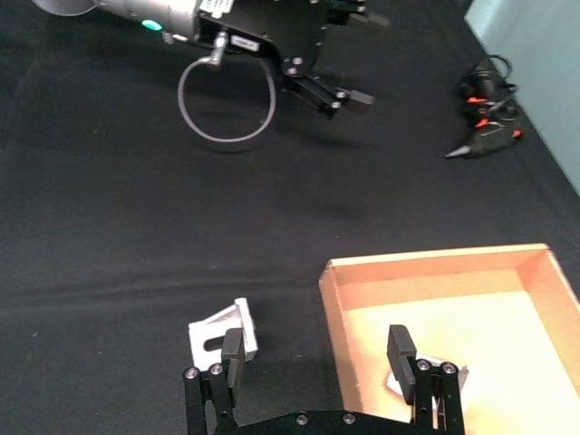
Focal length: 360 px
So how far is the surface at (493, 154) from the surface at (24, 305)?
A. 47.9 centimeters B. 142.4 centimeters C. 99.0 centimeters D. 68.9 centimeters
A.
Camera distance of the surface at (120, 294)?
A. 11.5 centimeters B. 26.3 centimeters C. 17.4 centimeters
B.
Depth ordering question: the surface at (325, 271) in front of the surface at (343, 145) relative to the camera?
A. No B. Yes
B.
What's the z-distance of the surface at (17, 118) from the camera?
A. 59.4 centimeters B. 198.2 centimeters C. 108.5 centimeters D. 32.5 centimeters
D.
Is it the surface at (24, 305) or the surface at (313, 117) that's farther from the camera?
A. the surface at (24, 305) B. the surface at (313, 117)
B.
Check: the surface at (493, 154) nearer than 70 centimeters to camera?
A. Yes B. No
A.
